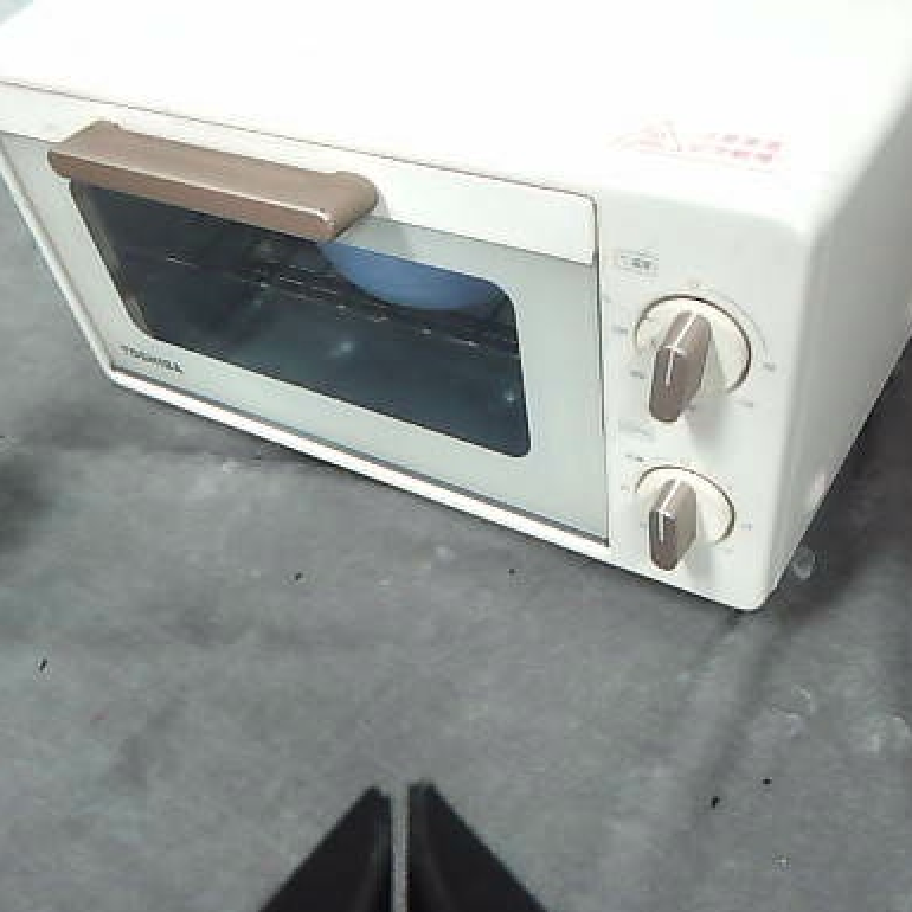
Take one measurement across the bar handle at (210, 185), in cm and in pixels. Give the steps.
Physical size ≈ 2.3 cm
Opposite edges: (205, 211), (218, 153)
Size in the image = √((218 − 205)² + (211 − 153)²) = 59 px
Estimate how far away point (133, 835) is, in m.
0.430
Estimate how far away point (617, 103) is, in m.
0.326
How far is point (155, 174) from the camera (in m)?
0.396
